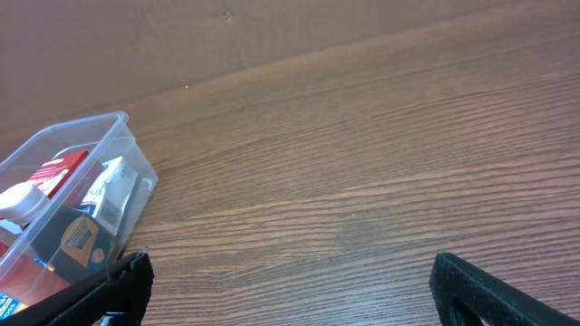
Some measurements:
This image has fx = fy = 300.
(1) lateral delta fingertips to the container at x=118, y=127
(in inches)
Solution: 7.5 inches to the left.
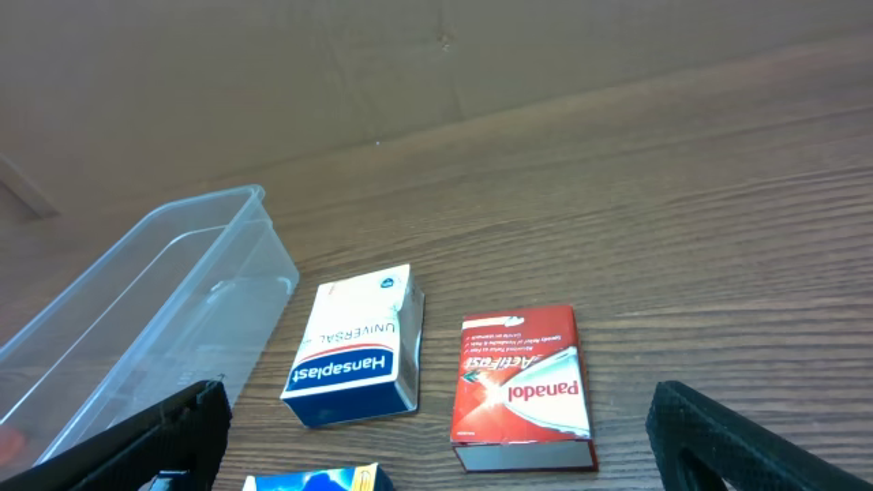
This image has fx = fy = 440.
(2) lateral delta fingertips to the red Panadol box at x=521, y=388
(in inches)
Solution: 1.8 inches to the right.
